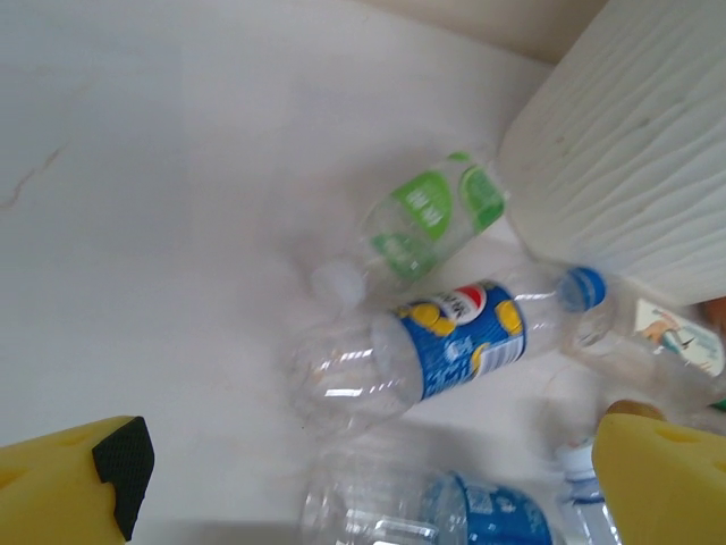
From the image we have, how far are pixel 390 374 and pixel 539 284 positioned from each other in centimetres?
17.3

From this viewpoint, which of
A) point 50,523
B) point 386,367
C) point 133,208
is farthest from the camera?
point 133,208

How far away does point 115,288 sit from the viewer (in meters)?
0.256

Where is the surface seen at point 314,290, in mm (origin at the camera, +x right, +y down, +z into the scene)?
(-32, 12, 294)

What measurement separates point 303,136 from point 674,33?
233mm

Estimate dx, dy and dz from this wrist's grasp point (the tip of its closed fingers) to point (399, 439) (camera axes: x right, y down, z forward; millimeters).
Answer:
(21, 69, 182)

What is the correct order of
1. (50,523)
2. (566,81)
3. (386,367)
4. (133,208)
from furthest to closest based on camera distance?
(566,81) → (133,208) → (386,367) → (50,523)

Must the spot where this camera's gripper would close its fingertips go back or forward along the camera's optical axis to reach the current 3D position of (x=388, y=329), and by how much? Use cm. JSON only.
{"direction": "forward", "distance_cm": 14.8}

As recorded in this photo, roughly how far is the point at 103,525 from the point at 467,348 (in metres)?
0.199

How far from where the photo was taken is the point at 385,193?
1.118ft

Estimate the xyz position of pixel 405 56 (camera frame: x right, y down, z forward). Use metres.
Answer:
(0.038, -0.197, 0.405)

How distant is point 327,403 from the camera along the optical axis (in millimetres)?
270

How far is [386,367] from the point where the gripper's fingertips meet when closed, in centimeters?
14.5

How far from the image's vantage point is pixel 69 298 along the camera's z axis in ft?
0.810

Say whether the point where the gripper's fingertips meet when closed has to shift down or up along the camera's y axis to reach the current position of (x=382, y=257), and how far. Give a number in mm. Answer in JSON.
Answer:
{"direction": "up", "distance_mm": 44}

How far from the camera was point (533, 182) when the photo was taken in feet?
1.102

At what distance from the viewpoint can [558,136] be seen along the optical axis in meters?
0.308

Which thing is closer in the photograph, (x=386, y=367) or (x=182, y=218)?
(x=386, y=367)

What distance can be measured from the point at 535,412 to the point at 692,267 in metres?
0.138

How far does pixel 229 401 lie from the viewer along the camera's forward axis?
25.3cm

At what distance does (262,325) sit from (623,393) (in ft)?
0.911

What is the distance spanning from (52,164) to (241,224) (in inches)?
4.63

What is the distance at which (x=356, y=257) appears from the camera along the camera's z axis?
266 mm

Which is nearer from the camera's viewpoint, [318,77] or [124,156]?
[124,156]

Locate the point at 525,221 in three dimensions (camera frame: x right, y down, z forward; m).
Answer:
(0.129, -0.040, 0.354)

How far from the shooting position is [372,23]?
407mm

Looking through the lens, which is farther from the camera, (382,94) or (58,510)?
(382,94)
